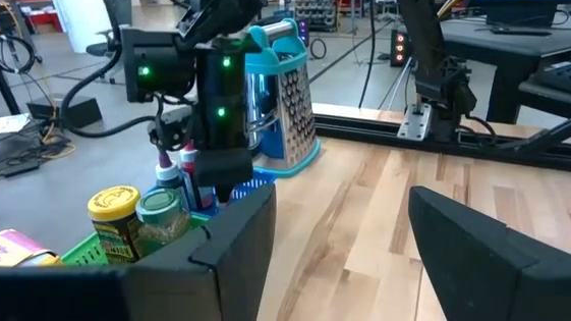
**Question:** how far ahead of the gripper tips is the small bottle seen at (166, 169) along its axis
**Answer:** Roughly 284 mm

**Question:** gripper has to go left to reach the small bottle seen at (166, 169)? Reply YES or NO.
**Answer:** YES

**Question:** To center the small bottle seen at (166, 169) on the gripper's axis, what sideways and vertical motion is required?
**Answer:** 199 mm left; 122 mm down

